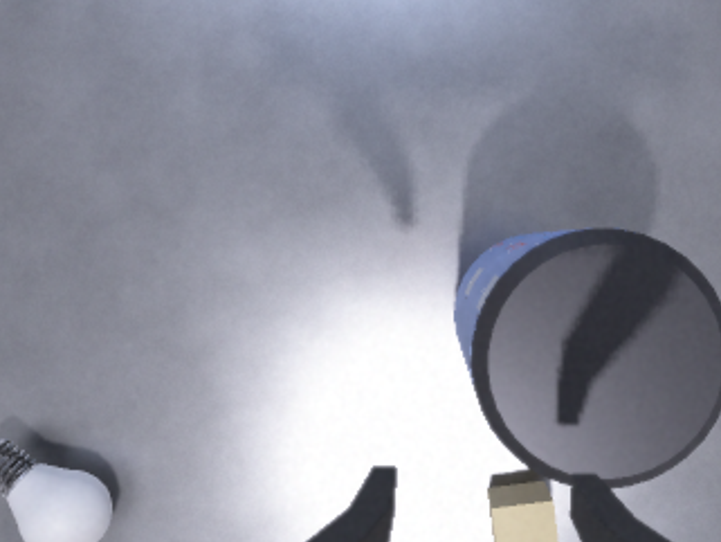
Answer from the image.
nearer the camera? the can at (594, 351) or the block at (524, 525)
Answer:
The can
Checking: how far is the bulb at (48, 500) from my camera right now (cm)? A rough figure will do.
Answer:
29 centimeters
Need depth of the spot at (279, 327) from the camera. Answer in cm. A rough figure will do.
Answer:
31 centimeters
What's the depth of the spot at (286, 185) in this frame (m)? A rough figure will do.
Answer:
0.31 meters
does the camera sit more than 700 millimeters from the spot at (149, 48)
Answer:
No
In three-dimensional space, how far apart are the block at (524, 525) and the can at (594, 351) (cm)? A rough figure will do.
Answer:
13 centimeters
